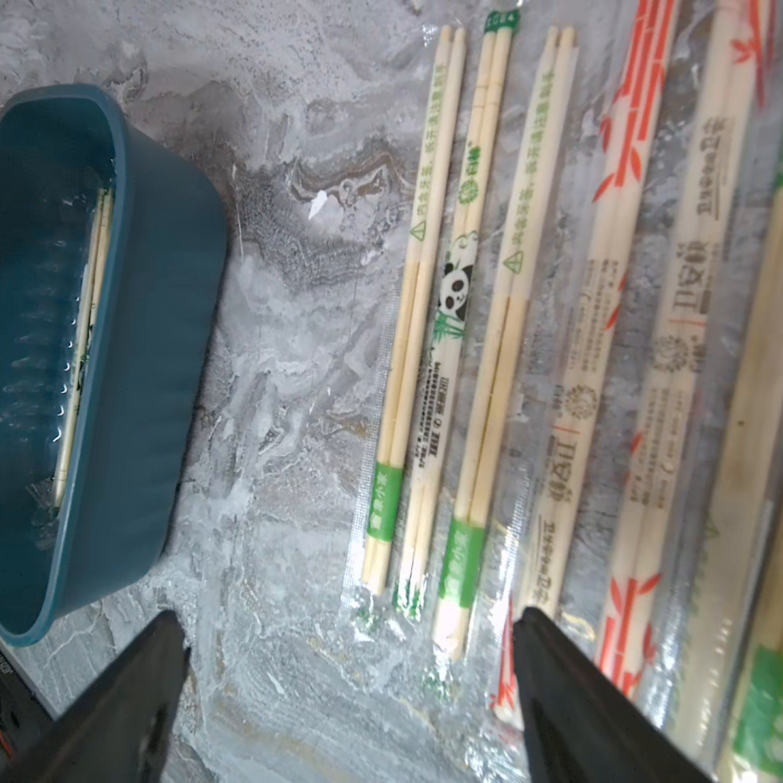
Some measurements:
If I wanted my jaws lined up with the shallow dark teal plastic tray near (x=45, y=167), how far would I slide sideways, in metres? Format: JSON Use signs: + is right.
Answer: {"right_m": -0.185}
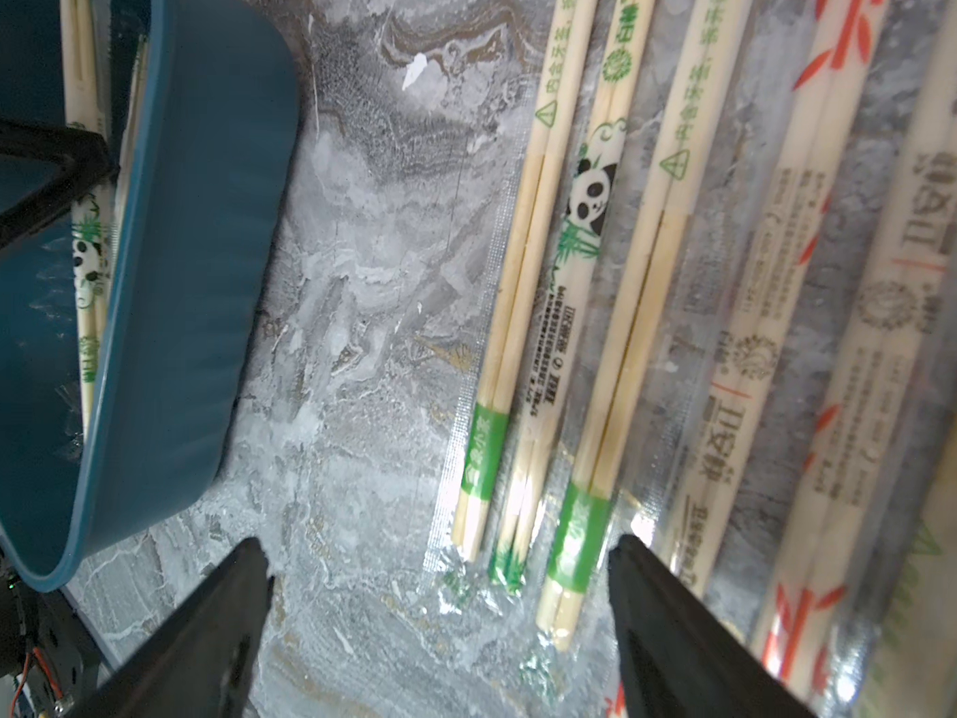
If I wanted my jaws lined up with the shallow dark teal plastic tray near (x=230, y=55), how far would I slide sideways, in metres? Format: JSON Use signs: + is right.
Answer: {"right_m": -0.074}
